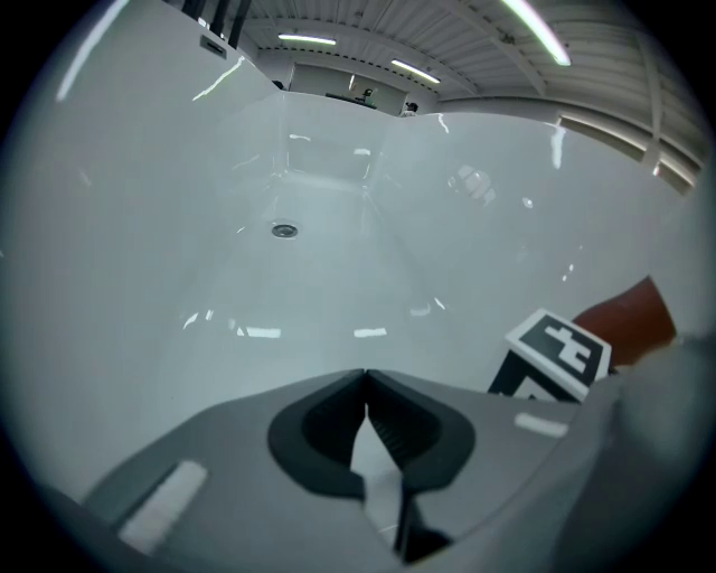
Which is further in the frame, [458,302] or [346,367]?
[458,302]

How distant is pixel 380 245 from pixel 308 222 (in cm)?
23.1

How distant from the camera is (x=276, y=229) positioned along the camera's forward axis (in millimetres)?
414

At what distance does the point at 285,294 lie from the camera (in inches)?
11.48

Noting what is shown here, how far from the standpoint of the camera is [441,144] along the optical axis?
42.4cm

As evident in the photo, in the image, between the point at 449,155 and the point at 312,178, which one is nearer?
the point at 449,155

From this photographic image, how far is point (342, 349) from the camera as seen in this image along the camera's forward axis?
10.11 inches

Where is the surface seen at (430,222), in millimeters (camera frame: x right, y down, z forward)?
(191, -183, 444)

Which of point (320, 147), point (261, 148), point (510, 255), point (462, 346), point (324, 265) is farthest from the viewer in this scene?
point (320, 147)

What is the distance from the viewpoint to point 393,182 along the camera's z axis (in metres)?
0.651

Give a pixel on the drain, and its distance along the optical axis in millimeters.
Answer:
[285,229], 424 millimeters

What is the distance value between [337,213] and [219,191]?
416mm

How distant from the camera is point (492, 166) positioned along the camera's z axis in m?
0.278

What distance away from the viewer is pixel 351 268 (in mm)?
391

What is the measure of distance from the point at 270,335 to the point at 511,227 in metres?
0.461

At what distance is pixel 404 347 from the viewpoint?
11.35 inches

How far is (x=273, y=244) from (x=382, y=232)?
347 mm

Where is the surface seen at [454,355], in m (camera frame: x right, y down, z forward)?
(0.184, 0.138, 0.301)
